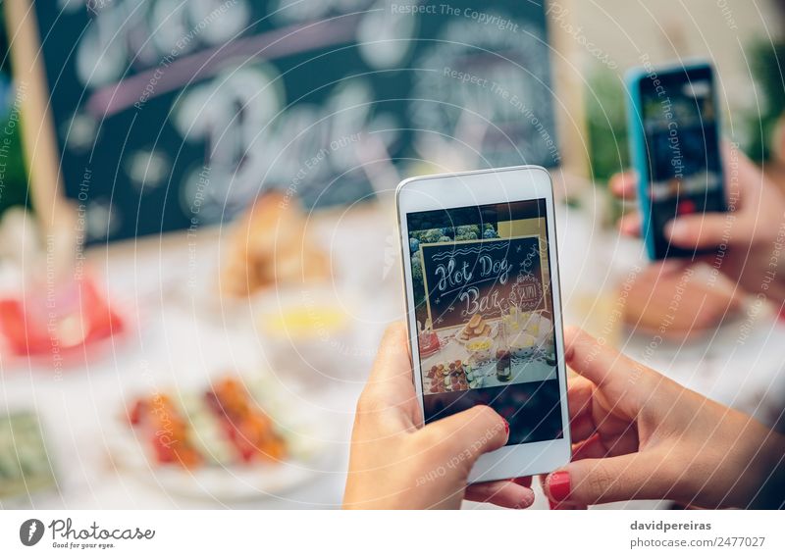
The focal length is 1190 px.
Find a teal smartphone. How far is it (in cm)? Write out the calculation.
Pixel: (674, 148)
Endpoints: (674, 66), (674, 256)
Span in pixels = 256 - 66 = 190 px
Physical span: about 13.0 cm
Depth = focal length * physical span / span in pixels = 1190 * 13.0 / 190 = 81.4 cm
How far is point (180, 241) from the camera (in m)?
0.847
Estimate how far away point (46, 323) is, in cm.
86.2
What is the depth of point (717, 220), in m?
0.823
